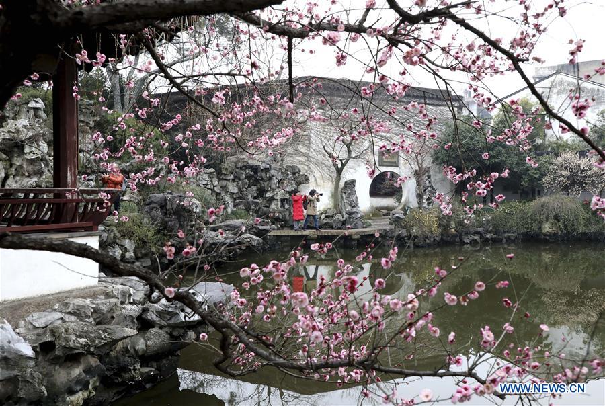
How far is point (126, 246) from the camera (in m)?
8.023
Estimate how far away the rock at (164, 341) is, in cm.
456.6
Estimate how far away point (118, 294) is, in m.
4.727
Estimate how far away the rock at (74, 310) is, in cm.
407.0
